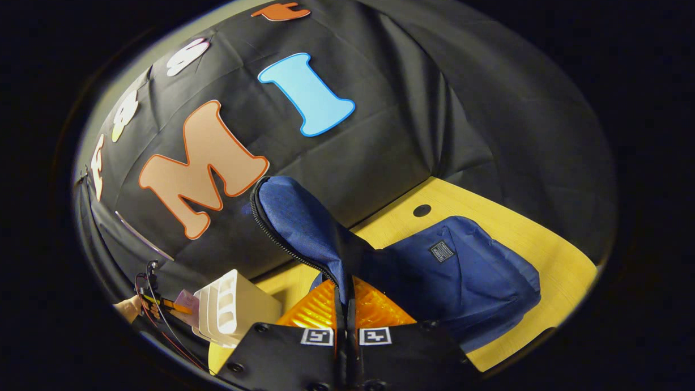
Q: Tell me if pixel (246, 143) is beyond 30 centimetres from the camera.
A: yes
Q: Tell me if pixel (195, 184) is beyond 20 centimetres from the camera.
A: yes
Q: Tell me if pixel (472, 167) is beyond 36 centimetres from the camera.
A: yes
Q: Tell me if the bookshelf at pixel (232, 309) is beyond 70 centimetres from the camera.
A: no
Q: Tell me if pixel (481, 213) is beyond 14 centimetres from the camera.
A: yes
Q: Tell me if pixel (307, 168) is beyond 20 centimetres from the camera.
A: yes
